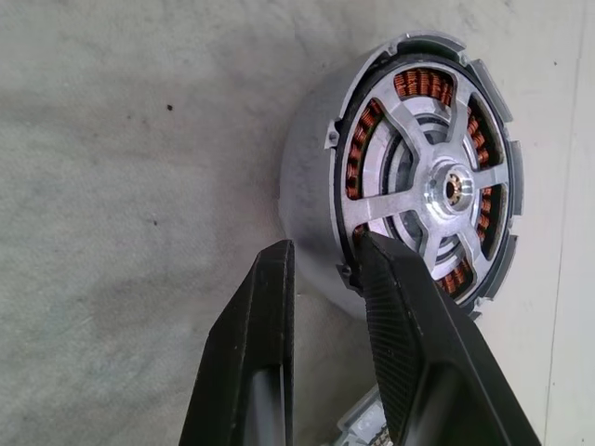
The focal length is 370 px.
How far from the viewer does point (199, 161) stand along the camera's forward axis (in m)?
0.104

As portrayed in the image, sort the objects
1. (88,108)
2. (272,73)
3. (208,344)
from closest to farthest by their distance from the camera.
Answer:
1. (208,344)
2. (88,108)
3. (272,73)

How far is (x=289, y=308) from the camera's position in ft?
0.229

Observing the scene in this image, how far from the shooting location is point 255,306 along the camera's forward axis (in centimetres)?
6.8

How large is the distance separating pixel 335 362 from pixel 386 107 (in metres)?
0.087

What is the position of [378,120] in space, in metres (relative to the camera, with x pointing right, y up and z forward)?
(0.024, 0.029, 0.105)

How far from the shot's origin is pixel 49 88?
8.4 cm

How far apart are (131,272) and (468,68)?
0.126m

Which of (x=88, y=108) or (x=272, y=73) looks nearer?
(x=88, y=108)

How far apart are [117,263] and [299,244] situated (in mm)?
49

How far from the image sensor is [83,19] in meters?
0.088

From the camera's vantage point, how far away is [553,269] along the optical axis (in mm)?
240

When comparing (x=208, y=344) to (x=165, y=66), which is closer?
(x=208, y=344)

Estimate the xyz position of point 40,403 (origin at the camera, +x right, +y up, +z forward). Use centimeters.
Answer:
(-6.0, -4.3, 8.5)

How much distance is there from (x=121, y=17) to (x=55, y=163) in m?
0.041

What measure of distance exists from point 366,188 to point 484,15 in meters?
0.151

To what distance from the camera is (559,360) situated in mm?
248

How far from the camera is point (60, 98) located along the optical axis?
0.085 metres

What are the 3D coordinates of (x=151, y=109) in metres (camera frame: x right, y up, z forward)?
(-0.038, 0.030, 0.097)

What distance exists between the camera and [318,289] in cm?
11.8

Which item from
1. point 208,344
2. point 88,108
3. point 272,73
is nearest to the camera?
point 208,344

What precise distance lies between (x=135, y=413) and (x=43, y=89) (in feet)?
0.278

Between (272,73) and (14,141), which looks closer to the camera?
(14,141)
